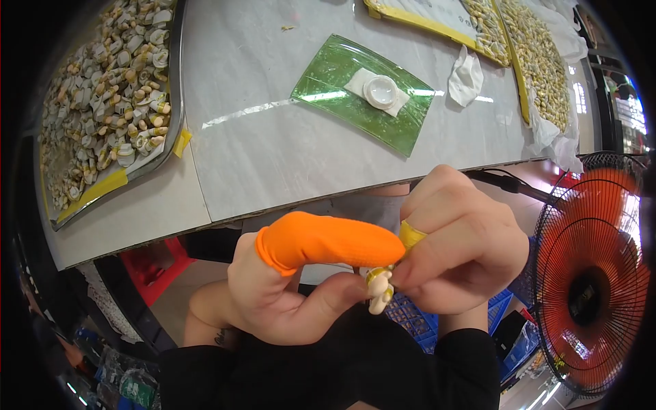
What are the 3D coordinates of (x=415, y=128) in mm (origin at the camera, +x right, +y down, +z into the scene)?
(66, -72, 155)

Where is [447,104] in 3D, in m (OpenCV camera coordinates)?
(0.105, -0.104, 0.157)

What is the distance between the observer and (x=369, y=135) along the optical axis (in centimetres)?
15.4

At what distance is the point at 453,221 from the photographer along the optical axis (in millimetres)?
77

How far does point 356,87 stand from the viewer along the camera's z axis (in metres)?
0.134

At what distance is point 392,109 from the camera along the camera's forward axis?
14.5cm

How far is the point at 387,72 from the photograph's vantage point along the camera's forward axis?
0.135m

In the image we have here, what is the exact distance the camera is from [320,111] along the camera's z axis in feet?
0.465

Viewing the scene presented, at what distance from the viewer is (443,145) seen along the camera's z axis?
169 mm

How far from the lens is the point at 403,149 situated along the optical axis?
0.160 meters

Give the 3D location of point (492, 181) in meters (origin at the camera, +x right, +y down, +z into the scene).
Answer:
(0.504, -0.109, 0.529)

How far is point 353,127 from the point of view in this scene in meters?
0.150
